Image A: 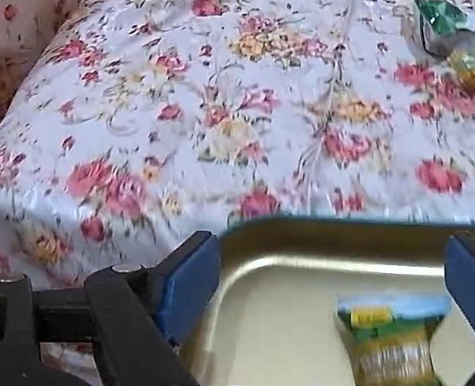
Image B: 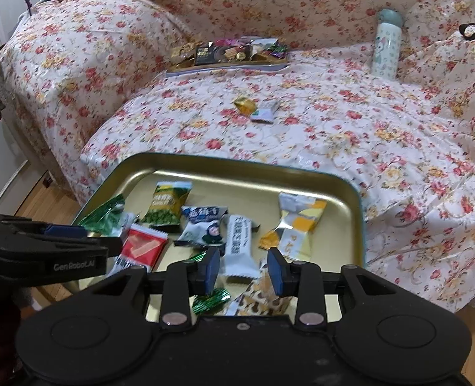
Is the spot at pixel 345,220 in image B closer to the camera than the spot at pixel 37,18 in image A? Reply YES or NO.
YES
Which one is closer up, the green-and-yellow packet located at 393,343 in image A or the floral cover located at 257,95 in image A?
the green-and-yellow packet
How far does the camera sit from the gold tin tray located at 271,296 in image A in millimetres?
approx. 268 millimeters
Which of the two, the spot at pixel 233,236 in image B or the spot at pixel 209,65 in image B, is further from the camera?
the spot at pixel 209,65 in image B
